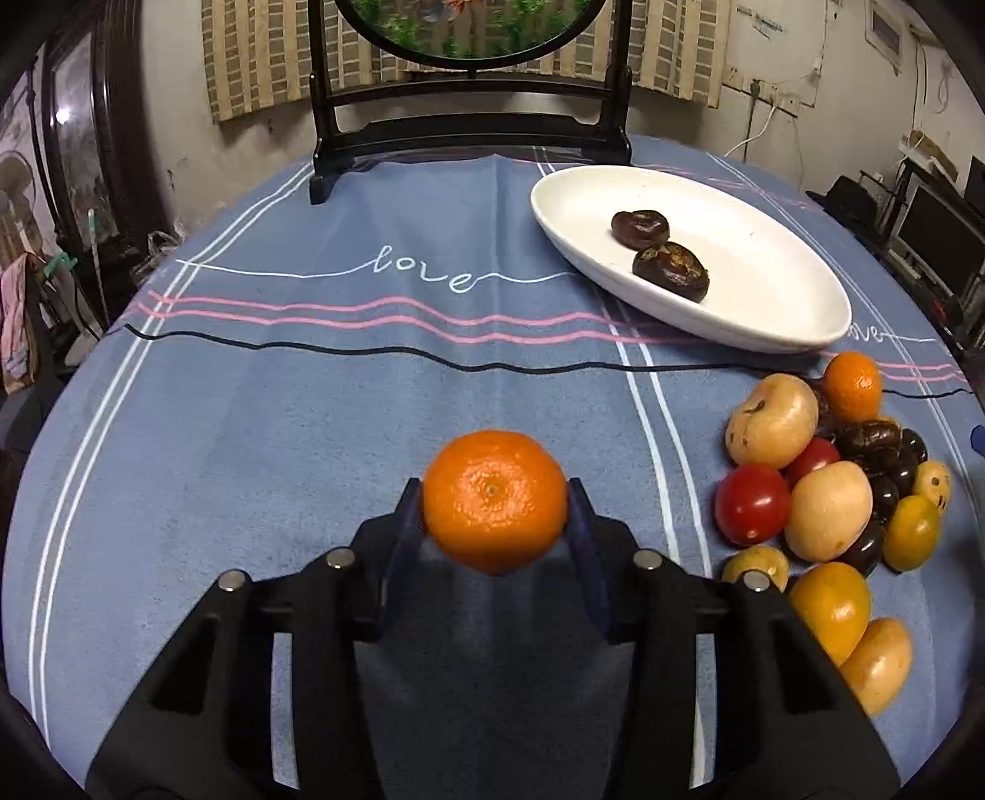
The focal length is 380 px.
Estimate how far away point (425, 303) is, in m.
0.198
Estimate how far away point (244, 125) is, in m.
0.762
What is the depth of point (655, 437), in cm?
15.2
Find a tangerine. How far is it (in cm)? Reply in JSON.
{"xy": [494, 508], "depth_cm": 9.9}
